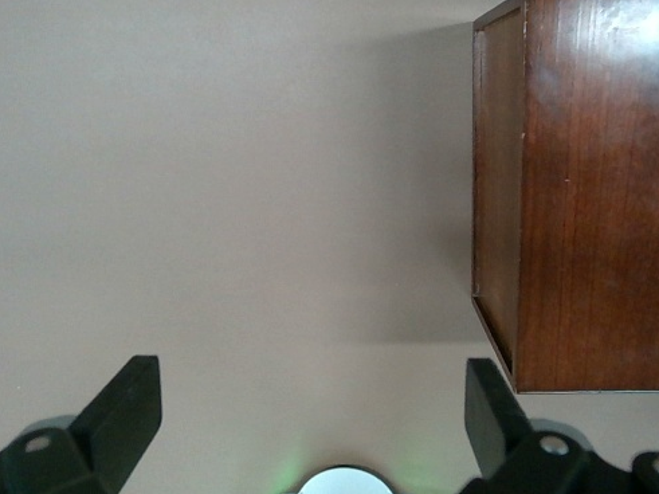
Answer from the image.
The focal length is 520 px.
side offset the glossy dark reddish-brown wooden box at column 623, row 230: Right 24.1 centimeters.
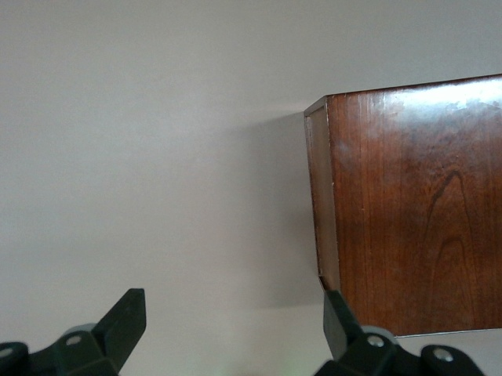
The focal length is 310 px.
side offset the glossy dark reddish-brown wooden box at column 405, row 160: Right 20.5 centimeters.
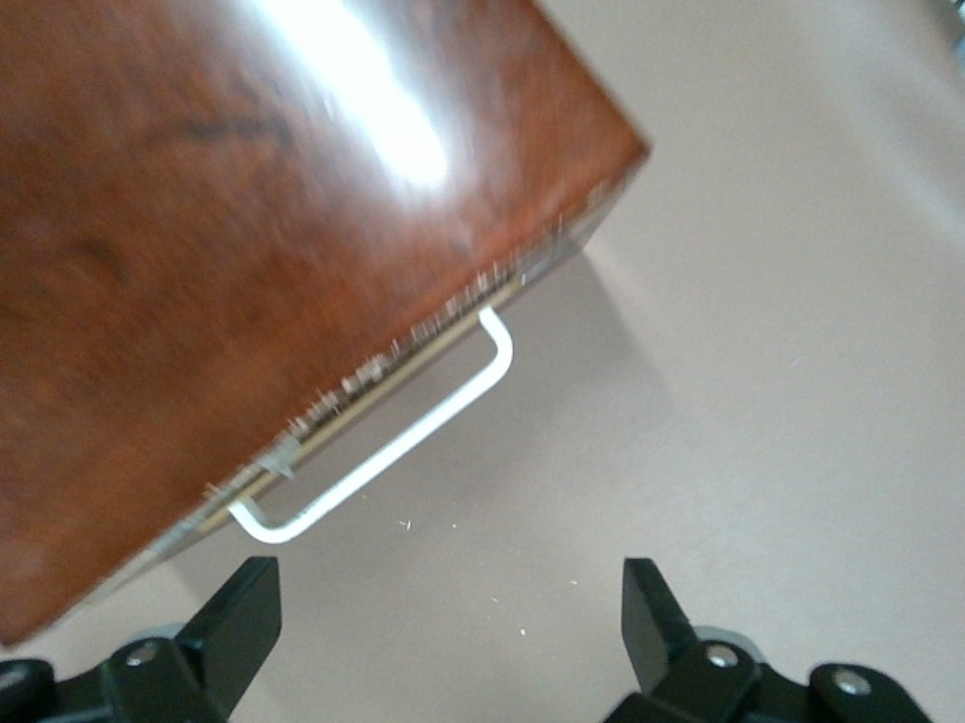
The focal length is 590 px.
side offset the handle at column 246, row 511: Left 11.0 centimeters.
